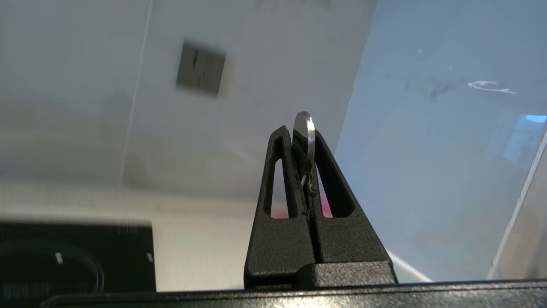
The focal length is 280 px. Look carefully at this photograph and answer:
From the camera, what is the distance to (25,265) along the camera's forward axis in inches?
13.65

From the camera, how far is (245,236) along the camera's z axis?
59.6cm

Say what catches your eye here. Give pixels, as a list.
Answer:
- slim silver metal utensil (309, 133)

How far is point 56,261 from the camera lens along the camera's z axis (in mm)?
366

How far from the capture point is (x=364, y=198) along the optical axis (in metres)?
0.720

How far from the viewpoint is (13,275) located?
331 millimetres

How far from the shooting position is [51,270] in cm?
35.0

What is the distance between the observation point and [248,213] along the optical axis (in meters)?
0.697
